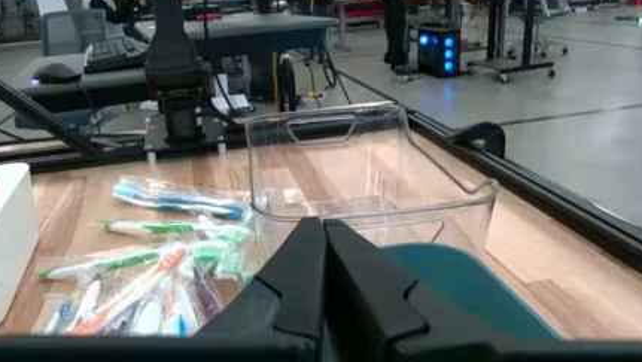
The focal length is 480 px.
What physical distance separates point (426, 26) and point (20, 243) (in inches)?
195.32

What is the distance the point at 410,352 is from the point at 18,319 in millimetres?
422

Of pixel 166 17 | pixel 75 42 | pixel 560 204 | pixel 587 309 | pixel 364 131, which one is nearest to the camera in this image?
pixel 587 309

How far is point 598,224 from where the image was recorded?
1.520 ft

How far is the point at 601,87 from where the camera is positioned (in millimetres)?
4246

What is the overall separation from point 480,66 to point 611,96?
123.2cm

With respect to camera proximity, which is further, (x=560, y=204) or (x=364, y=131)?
(x=364, y=131)

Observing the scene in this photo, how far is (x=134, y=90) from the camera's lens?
104.6cm

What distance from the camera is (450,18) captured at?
488.2 centimetres

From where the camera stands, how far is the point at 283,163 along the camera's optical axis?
2.251 feet

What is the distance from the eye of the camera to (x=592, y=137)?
125.30 inches

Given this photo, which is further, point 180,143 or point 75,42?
point 75,42

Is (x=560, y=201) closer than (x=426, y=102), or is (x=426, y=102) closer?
(x=560, y=201)

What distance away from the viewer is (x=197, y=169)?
2.206 feet

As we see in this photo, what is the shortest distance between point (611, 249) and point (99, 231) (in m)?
0.500

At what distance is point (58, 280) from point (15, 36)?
4.950m

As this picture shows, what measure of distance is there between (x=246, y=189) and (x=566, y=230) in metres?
0.350

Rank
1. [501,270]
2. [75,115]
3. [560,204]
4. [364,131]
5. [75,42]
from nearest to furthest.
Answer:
[501,270]
[560,204]
[364,131]
[75,115]
[75,42]

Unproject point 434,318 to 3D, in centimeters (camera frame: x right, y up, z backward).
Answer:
(1.4, -1.8, -6.5)

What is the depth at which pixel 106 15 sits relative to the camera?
3.096m

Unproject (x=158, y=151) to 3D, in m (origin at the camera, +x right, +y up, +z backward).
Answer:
(-0.246, 0.045, -0.708)

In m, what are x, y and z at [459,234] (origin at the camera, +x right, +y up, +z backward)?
(0.085, -0.033, -0.312)

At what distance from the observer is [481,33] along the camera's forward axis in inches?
206.50
